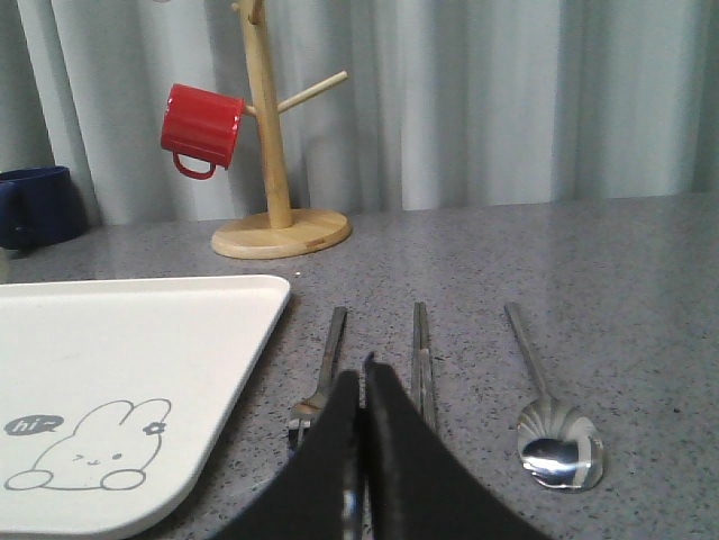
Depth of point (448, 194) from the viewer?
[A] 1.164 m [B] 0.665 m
B
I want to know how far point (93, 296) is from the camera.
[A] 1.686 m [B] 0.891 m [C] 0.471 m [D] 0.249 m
C
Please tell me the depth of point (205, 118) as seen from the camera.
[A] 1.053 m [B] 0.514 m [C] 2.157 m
B
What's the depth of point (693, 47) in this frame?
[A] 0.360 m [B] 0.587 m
B
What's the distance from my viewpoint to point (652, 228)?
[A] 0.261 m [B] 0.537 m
B
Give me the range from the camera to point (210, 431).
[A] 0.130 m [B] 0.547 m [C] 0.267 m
C
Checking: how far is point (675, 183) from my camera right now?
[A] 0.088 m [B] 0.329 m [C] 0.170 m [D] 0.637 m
D
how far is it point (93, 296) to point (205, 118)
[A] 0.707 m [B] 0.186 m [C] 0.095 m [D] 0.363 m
B
